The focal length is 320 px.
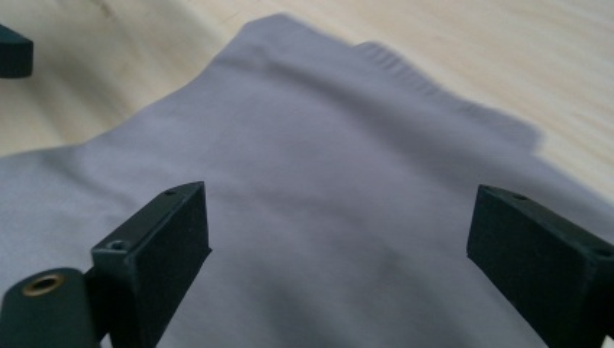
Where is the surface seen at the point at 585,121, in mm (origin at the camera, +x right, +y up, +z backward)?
(167, 32, -187)

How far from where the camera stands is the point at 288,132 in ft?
0.61

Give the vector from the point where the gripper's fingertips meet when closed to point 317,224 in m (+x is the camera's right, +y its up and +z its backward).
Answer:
(-0.003, -0.019, -0.047)

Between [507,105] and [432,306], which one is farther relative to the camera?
[507,105]

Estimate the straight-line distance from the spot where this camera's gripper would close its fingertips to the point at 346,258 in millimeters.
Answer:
52

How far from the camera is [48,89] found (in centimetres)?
20.9

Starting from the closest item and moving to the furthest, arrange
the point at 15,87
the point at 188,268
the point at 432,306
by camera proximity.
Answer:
the point at 188,268
the point at 432,306
the point at 15,87

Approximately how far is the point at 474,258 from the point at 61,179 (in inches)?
8.11

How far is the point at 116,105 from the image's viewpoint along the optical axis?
0.658 feet

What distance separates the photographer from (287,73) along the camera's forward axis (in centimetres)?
21.1

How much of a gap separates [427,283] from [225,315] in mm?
93

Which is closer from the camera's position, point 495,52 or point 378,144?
point 378,144

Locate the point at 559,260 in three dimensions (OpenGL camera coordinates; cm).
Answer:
(5.3, -1.8, -6.6)

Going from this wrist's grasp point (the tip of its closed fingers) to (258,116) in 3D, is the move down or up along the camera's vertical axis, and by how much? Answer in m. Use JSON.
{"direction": "up", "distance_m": 0.042}

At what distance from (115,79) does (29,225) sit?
105 millimetres

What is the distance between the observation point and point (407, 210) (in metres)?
0.16

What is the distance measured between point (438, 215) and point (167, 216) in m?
0.13

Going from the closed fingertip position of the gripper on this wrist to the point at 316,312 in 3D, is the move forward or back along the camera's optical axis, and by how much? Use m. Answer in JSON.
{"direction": "forward", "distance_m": 0.027}

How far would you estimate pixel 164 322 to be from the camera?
71 millimetres

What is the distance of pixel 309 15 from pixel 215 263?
0.631 feet

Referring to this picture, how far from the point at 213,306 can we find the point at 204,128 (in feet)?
0.33

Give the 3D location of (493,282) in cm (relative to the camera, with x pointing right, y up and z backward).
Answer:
(5.1, -2.9, -8.5)

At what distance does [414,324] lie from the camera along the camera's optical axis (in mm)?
136

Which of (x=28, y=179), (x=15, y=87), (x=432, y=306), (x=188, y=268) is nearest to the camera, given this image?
(x=188, y=268)

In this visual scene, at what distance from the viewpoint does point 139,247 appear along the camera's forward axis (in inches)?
2.45

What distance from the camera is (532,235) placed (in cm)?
7.2

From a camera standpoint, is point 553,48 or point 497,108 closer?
point 497,108
